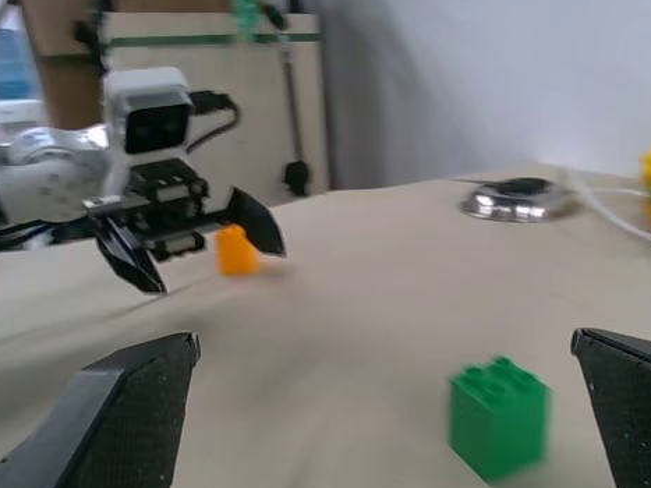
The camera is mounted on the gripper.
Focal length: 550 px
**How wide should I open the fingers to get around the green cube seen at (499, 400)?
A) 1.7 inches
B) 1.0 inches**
A

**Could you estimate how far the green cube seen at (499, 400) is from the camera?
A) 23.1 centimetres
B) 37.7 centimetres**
A

